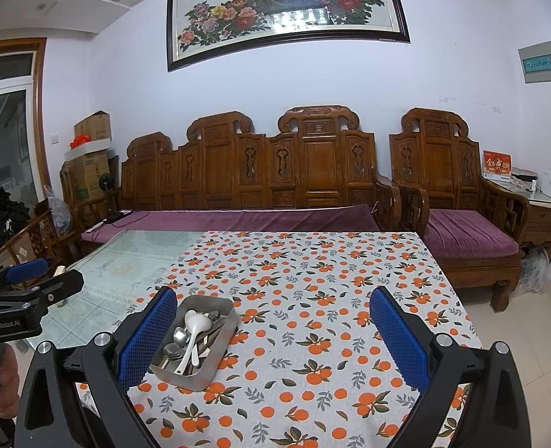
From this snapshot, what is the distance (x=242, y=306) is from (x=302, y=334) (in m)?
0.166

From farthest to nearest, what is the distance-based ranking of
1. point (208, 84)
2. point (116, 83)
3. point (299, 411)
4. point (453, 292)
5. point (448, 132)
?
point (116, 83), point (208, 84), point (448, 132), point (453, 292), point (299, 411)

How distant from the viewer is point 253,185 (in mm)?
1564

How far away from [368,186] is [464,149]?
30.19 inches

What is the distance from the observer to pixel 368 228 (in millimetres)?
1122

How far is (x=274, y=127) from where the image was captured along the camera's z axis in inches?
59.11

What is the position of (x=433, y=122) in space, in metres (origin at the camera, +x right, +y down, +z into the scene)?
(1.024, -0.654, 1.189)

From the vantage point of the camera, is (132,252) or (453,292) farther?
(132,252)

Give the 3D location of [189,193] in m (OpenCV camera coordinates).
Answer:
(-0.643, -0.229, 1.691)

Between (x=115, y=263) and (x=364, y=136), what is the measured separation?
4.870 feet

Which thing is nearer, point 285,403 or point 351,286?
point 285,403

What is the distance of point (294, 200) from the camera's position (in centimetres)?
150.6

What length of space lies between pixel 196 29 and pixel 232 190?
1340 millimetres

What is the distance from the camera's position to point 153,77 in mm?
1537

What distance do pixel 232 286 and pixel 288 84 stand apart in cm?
133.8

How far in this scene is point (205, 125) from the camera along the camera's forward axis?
5.155ft

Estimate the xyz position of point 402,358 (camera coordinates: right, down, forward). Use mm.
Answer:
(50, 53, 74)

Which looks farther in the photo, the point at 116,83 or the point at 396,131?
the point at 116,83

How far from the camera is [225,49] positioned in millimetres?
1351

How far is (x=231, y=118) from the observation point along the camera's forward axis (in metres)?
1.516

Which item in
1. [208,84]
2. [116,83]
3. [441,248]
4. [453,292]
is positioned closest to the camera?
[453,292]

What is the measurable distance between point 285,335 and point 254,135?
1363mm

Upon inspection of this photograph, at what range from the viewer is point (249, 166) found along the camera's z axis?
155.5cm
